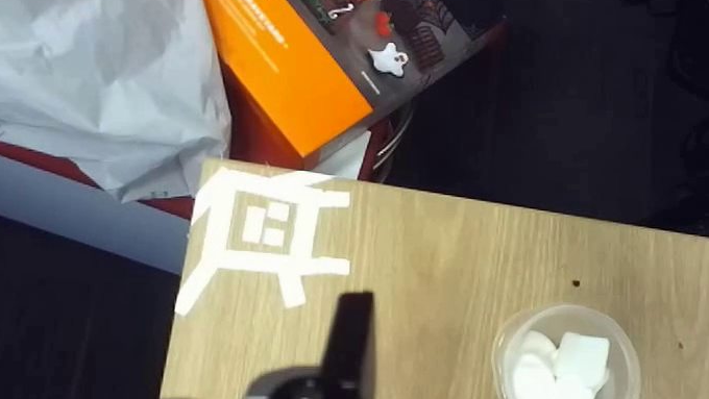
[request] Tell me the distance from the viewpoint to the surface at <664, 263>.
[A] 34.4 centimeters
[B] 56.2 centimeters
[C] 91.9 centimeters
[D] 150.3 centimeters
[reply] [B]
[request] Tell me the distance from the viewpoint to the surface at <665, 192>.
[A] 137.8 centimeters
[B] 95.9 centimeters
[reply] [A]
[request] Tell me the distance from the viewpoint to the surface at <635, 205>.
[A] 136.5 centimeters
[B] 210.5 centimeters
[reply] [A]
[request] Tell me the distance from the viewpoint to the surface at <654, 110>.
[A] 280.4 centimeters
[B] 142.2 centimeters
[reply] [B]
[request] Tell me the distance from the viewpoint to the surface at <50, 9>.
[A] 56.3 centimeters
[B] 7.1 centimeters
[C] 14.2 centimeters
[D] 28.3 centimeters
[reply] [A]
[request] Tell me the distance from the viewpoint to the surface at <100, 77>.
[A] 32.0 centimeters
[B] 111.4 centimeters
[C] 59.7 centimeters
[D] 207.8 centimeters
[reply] [C]
